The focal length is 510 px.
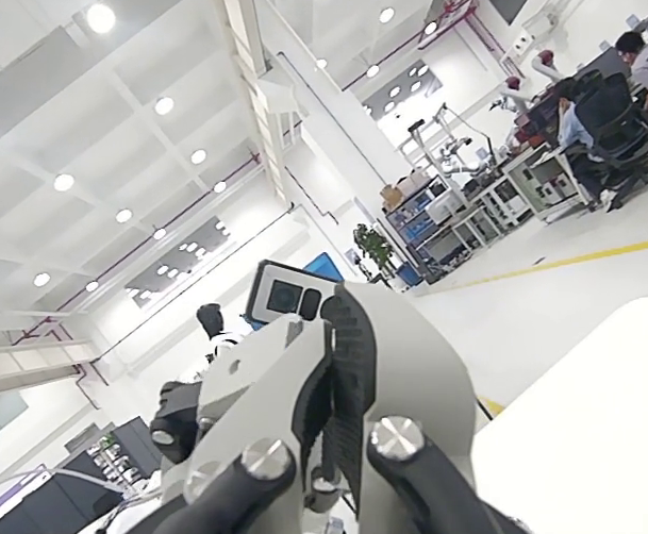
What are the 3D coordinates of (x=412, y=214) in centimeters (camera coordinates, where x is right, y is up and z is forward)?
(103.5, 63.0, 606.6)

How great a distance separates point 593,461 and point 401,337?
0.407 meters

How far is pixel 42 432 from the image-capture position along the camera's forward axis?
6219 mm

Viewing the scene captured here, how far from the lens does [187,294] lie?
6804 millimetres

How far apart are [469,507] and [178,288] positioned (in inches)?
277.45

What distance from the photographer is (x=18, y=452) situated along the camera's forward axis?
235.82 inches

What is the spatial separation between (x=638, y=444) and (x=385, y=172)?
5620 mm

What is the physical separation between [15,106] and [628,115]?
5.030 metres

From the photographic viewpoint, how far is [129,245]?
21.922 feet

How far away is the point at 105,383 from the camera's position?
22.416 feet

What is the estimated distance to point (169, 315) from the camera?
268.87 inches

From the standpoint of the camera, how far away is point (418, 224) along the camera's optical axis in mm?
6108

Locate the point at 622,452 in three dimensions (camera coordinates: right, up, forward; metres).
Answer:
(0.246, -0.150, 0.405)

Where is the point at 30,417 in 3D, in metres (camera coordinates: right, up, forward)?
(-3.816, -1.921, 6.181)

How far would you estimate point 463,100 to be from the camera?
267.72 inches

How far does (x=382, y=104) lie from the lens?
6.869 meters
